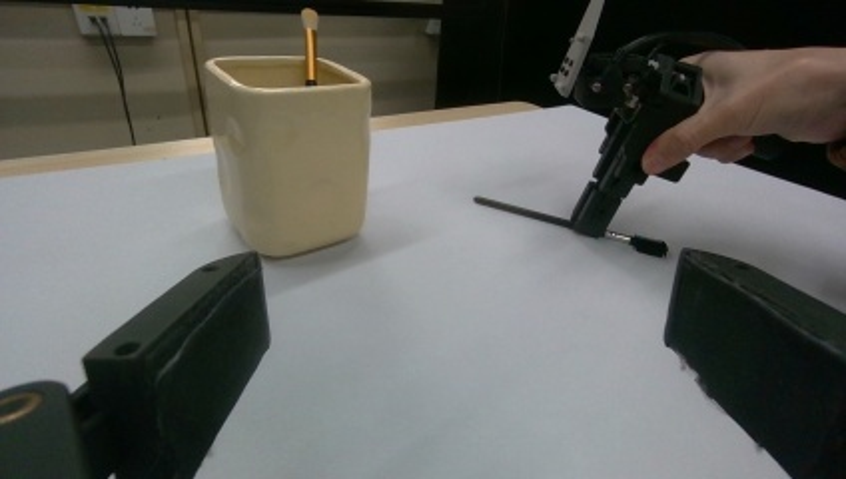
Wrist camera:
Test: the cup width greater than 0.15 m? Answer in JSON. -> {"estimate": false}
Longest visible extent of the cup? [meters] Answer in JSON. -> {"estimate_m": 0.135}
